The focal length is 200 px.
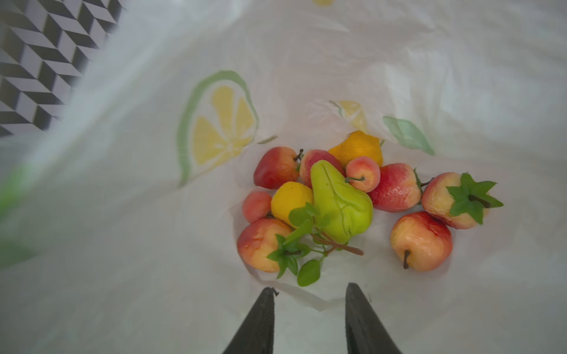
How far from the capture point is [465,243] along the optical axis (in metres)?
0.223

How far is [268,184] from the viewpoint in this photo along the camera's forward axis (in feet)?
0.896

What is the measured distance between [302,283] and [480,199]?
192mm

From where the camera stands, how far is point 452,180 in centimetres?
20.5

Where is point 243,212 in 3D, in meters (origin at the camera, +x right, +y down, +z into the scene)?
(-0.059, 0.041, 0.265)

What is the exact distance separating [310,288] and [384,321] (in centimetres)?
7.5

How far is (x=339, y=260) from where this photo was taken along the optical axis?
227 millimetres

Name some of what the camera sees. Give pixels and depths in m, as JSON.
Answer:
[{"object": "green pear", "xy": [340, 205], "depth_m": 0.197}]

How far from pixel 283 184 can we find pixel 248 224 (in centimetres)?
7.5

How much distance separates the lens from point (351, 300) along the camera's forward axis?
0.266 ft

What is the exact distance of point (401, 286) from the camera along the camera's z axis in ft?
0.678

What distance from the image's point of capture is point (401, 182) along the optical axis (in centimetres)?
22.1

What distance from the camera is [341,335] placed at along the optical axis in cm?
18.7

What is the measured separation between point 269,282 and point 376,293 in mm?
114

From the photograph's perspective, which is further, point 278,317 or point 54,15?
point 54,15

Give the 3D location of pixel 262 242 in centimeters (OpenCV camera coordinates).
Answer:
(-2.7, 6.3, 21.1)

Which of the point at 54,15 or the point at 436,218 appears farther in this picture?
the point at 54,15
